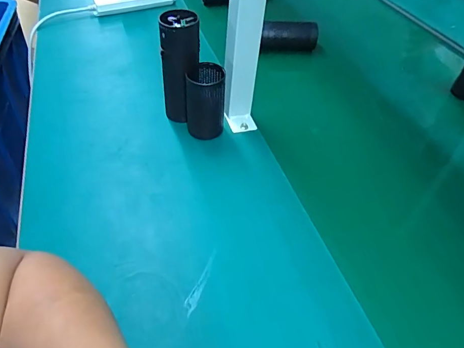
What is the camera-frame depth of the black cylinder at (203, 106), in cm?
55.0
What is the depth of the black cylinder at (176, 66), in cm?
56.2
